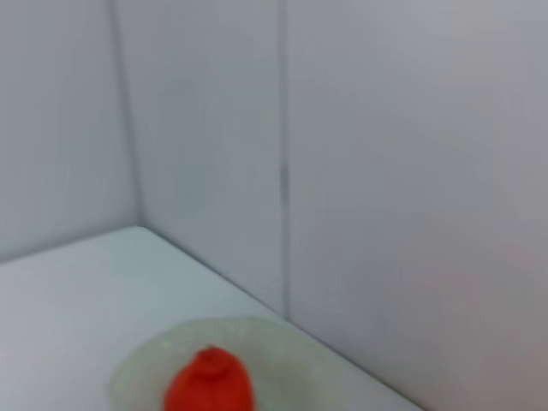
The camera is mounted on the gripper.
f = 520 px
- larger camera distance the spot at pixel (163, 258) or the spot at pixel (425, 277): The spot at pixel (163, 258).
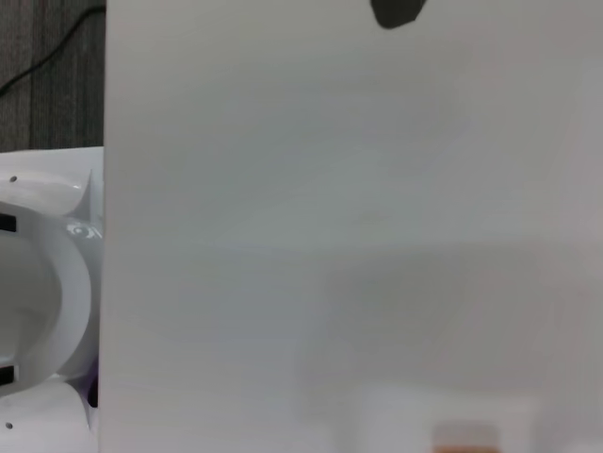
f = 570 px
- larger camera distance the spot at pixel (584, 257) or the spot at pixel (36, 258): The spot at pixel (36, 258).
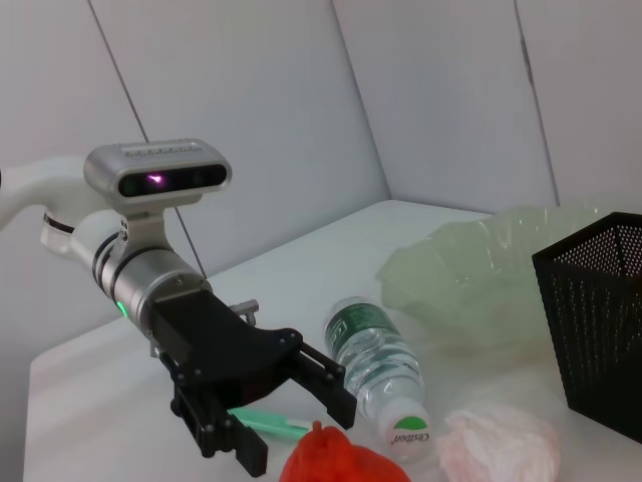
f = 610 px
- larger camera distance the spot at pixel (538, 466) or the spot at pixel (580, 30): The spot at pixel (580, 30).
